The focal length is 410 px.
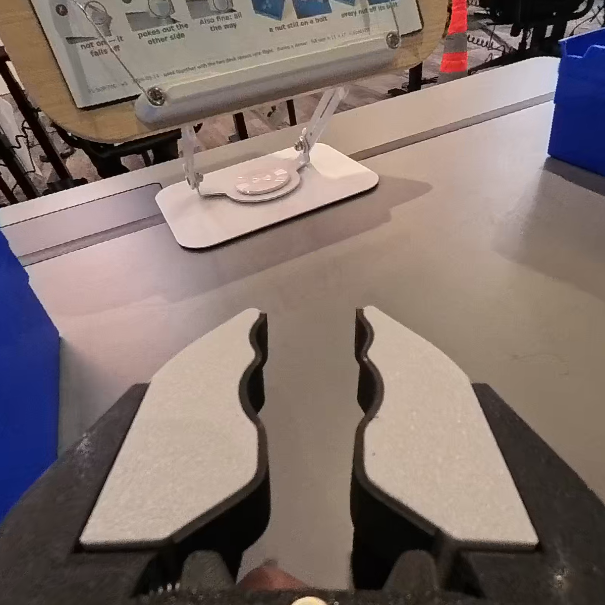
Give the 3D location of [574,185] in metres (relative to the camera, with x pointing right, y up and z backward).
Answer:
(0.263, 0.110, -0.394)

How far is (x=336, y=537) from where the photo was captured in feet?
0.592

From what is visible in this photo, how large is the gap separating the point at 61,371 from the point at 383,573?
25.5 cm

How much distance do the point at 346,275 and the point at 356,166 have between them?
0.202 meters

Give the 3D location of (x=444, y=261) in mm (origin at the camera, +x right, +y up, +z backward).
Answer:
(116, 31, -332)

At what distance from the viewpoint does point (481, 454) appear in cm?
7.2

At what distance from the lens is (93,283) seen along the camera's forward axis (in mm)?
380

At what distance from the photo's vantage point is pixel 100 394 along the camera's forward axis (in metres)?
0.273

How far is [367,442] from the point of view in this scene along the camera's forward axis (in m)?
0.076

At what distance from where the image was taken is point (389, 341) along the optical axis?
0.107m

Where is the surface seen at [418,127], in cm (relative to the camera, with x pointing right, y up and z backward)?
(15.8, 23.0, -56.7)

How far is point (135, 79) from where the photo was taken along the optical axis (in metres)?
0.307

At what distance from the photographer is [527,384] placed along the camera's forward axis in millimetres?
230

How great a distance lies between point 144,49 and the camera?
0.308 metres
